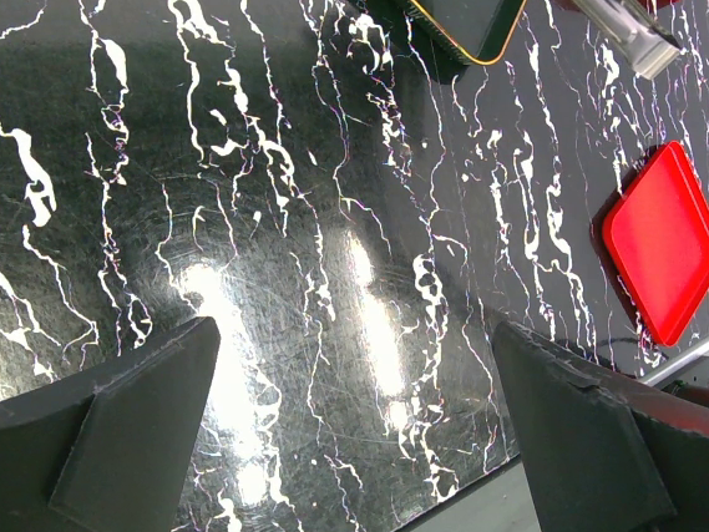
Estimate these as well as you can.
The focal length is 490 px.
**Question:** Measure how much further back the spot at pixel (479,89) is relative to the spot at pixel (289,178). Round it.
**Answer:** 9 centimetres

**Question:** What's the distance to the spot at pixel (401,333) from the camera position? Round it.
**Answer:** 38 centimetres

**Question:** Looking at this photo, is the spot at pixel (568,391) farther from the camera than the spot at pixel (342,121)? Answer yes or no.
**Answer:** no

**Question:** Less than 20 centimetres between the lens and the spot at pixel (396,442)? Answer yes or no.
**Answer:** no

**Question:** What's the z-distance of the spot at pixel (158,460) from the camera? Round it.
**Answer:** 11 centimetres

